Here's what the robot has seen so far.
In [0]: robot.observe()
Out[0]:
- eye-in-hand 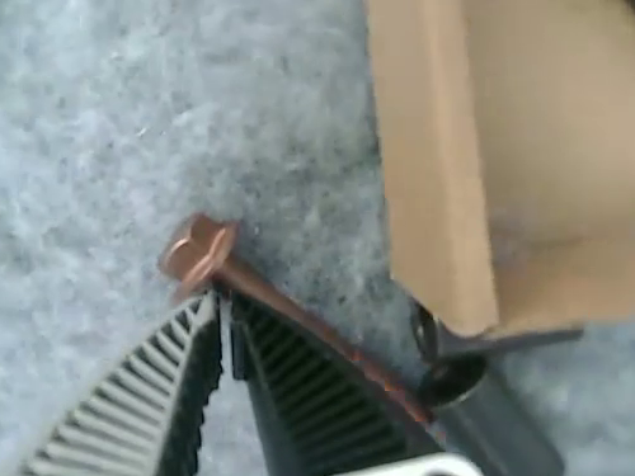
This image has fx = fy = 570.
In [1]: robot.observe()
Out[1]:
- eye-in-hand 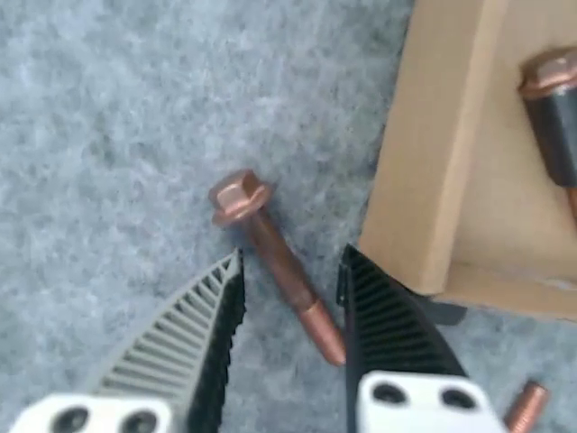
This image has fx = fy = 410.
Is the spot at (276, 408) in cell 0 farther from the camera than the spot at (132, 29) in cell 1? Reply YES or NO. NO.
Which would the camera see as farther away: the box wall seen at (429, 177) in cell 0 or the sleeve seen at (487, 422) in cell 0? The sleeve.
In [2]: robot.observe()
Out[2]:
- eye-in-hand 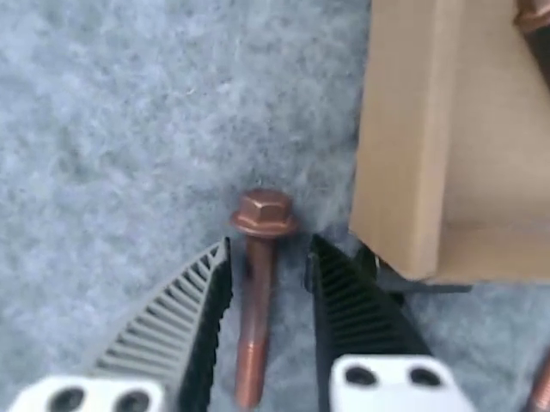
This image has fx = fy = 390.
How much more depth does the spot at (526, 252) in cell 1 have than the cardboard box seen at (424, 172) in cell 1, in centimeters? 4.3 centimetres.
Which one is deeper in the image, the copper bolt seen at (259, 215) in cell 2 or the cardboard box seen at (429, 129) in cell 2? The copper bolt.
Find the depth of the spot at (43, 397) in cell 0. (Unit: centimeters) 13.6 centimetres.
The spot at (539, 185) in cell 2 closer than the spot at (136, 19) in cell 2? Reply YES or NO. NO.
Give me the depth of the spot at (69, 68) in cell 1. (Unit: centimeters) 12.1 centimetres.
